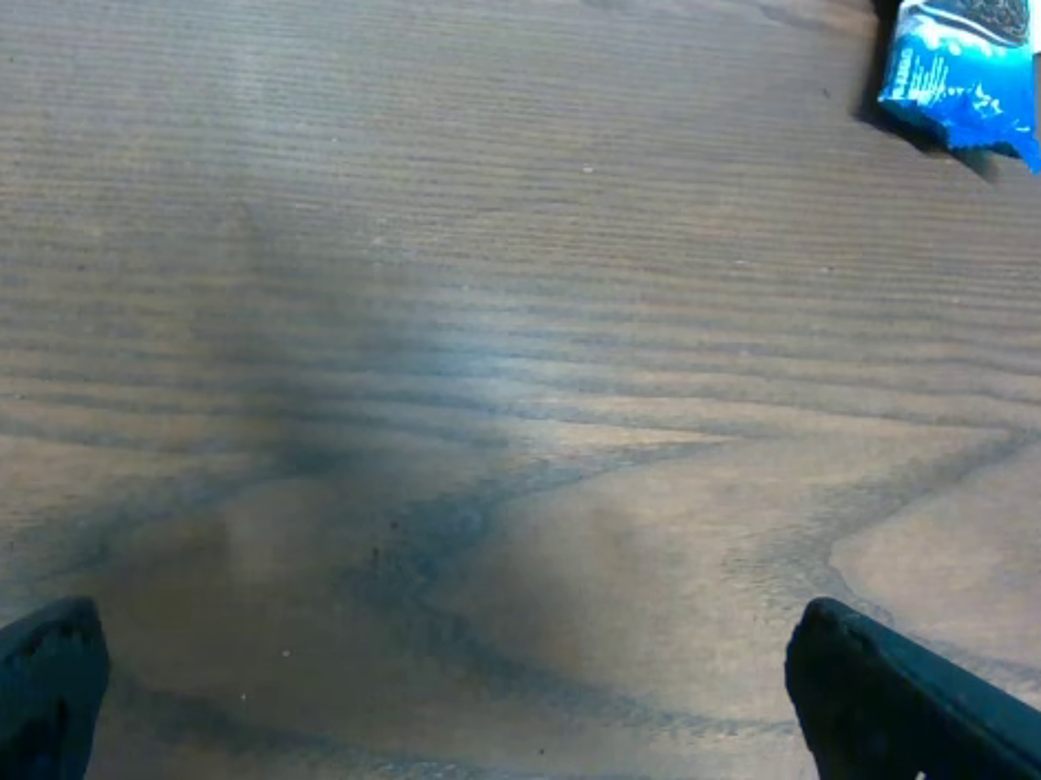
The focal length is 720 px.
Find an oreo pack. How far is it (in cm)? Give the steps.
Location: (960, 80)
Edge pixels: (887, 78), (1033, 78)
Span in pixels = 1033 - 887 = 146 px
Physical span ~ 5.3 cm
Distance = focal length * physical span / span in pixels = 720 * 5.3 / 146 = 26.1 cm
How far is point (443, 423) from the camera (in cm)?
19.5
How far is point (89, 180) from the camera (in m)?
0.209
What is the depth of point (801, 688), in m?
0.093
